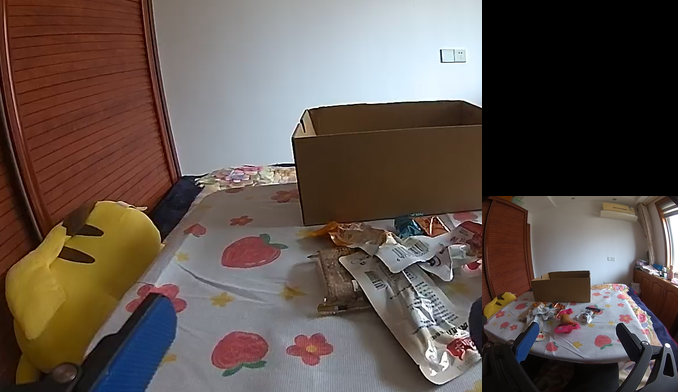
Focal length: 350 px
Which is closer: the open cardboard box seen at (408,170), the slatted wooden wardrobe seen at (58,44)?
open cardboard box
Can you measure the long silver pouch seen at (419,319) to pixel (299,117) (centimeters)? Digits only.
201.3
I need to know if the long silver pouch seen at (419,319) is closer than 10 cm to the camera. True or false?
False.
